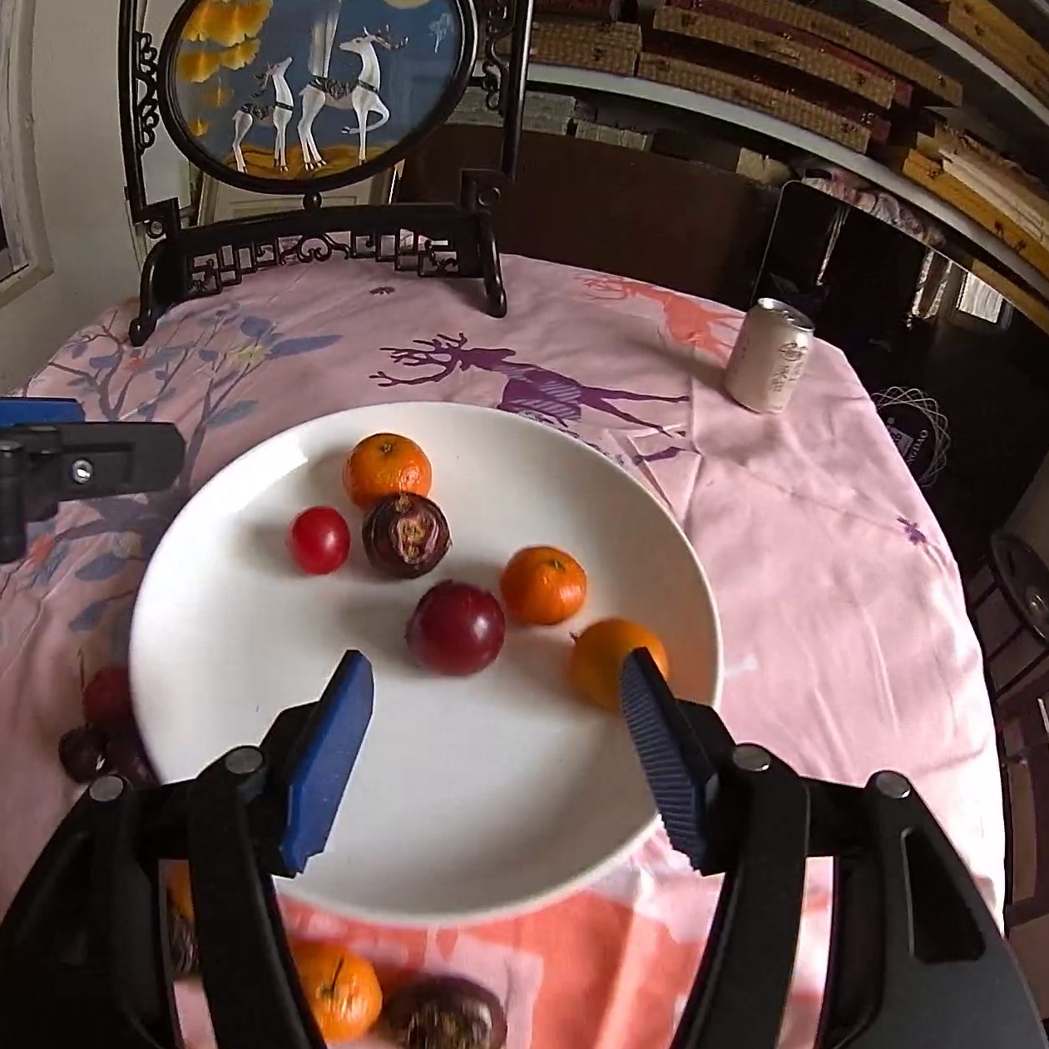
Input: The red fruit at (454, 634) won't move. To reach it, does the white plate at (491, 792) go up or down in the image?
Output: up
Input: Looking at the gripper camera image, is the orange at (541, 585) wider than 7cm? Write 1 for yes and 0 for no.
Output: 0
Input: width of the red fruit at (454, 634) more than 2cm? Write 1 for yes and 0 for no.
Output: 1
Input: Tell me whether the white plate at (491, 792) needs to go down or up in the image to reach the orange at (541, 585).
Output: up
